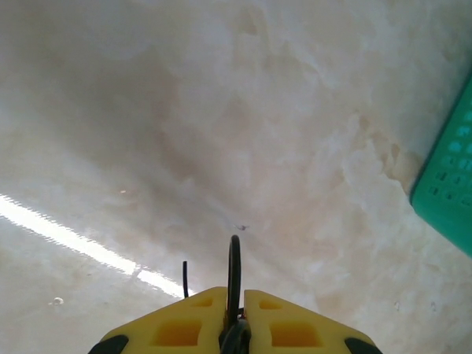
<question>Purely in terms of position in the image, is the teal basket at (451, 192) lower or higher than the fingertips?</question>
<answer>higher</answer>
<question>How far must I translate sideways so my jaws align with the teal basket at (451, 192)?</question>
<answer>right 13.7 centimetres</answer>
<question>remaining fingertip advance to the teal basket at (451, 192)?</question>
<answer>about 10.7 centimetres</answer>
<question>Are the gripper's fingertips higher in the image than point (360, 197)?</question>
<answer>no</answer>
